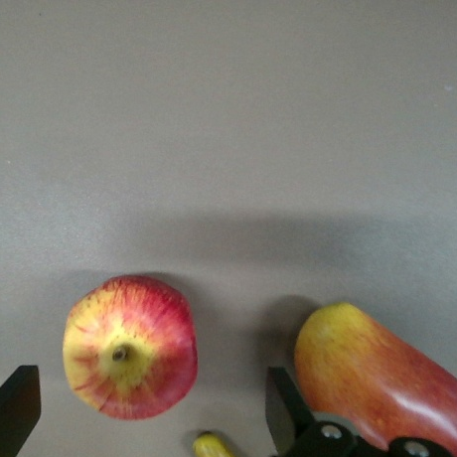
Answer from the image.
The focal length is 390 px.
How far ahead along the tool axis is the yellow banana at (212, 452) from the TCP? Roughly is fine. The forward offset of the yellow banana at (212, 452) from the gripper's fingertips along the approach axis is 6 centimetres.
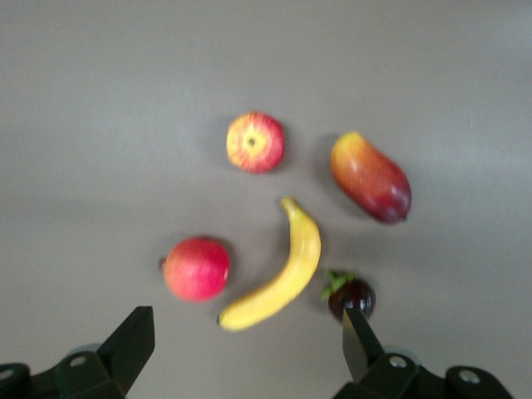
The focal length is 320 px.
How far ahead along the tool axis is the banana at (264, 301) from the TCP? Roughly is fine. The forward offset of the banana at (264, 301) from the gripper's fingertips along the approach axis is 24 centimetres.
